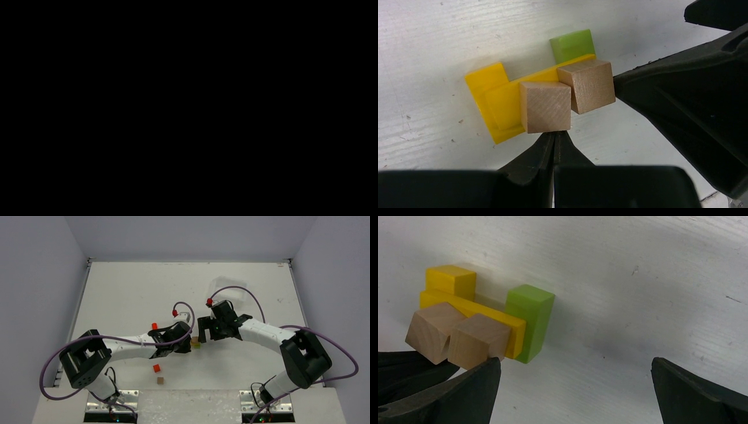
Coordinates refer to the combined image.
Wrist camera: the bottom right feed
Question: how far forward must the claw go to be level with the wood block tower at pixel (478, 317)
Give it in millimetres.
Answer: 21 millimetres

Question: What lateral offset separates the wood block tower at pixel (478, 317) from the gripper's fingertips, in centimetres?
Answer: 6.0 centimetres left

